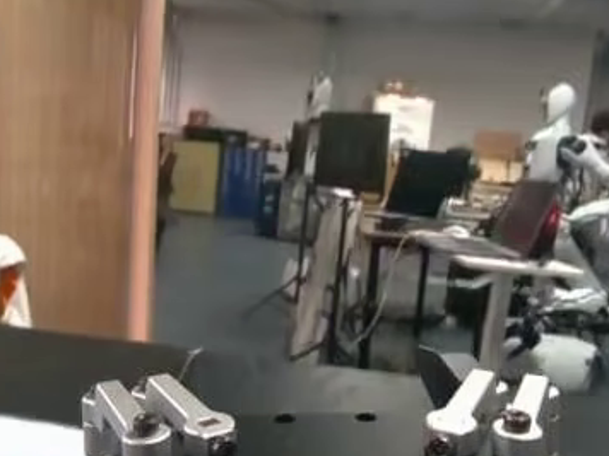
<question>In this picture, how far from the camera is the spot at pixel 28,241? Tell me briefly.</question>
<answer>In camera coordinates, the spot at pixel 28,241 has a depth of 1.925 m.</answer>
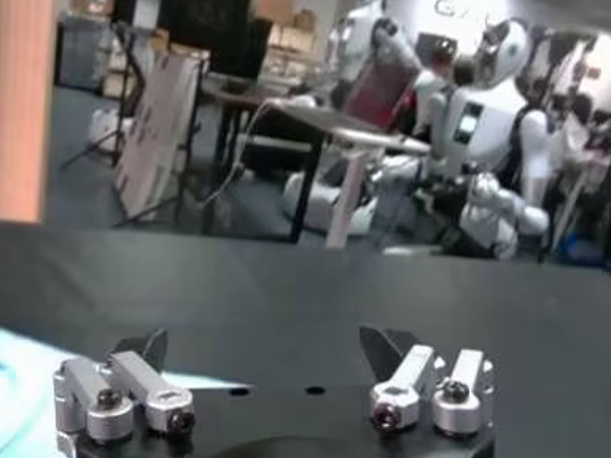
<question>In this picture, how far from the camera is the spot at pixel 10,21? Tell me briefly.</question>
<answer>In camera coordinates, the spot at pixel 10,21 has a depth of 1.371 m.</answer>
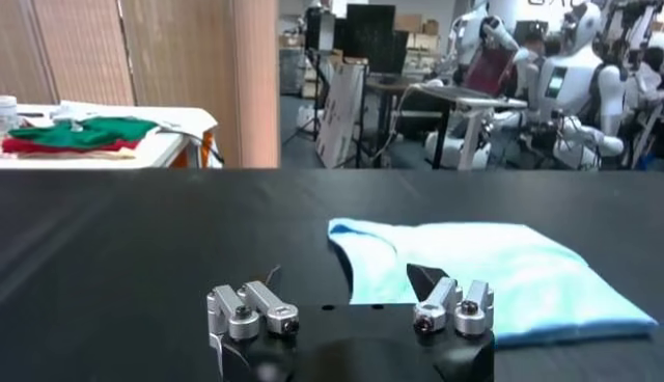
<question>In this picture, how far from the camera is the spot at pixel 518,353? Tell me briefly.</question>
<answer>In camera coordinates, the spot at pixel 518,353 has a depth of 0.305 m.</answer>
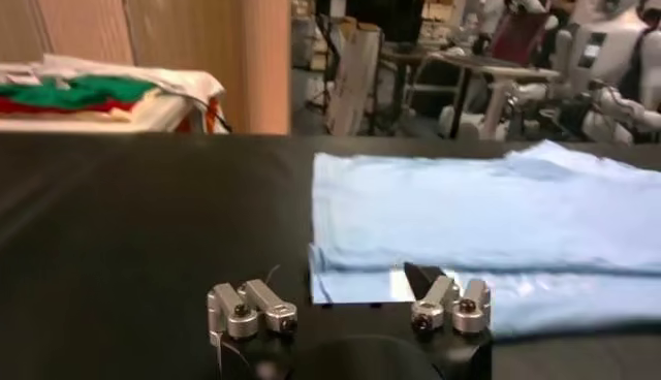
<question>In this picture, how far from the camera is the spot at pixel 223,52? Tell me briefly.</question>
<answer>In camera coordinates, the spot at pixel 223,52 has a depth of 1.669 m.</answer>
